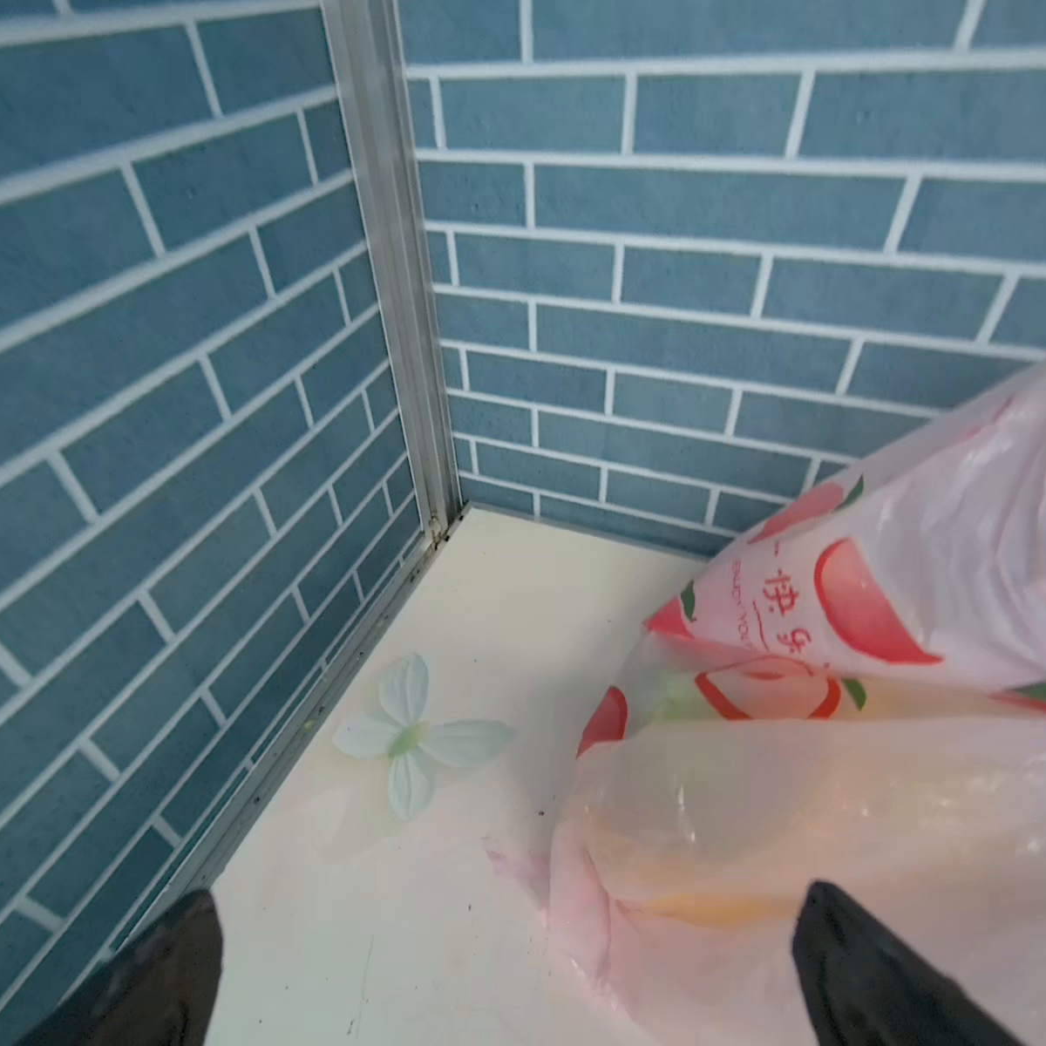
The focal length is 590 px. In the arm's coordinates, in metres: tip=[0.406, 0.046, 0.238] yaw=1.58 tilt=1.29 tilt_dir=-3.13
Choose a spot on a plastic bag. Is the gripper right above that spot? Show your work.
Plastic bag: pixel (1001, 644)
Going straight down, the gripper lands: below the picture
Offset right in the picture ≈ 0.176 m
Offset up in the picture ≈ 0.098 m
Picture right, in the arm's axes = (cos(yaw), sin(yaw)) = (cos(1.58), sin(1.58)) = (-0.009, 1.000)
Picture up, in the arm's axes = (-sin(yaw), cos(yaw)) = (-1.000, -0.009)
Move = offset right * picture right + offset up * picture up = 0.176 * (-0.009, 1.000) + 0.098 * (-1.000, -0.009) = (-0.100, 0.175) m
Goal = tip + move = (0.406, 0.046) + (-0.100, 0.175) = (0.306, 0.221) m
Length of the move = sqrt((-0.100)^2 + 0.175^2) = 0.202 m
Lined up (within 0.02 m)? 0.202 >= 0.02, so no
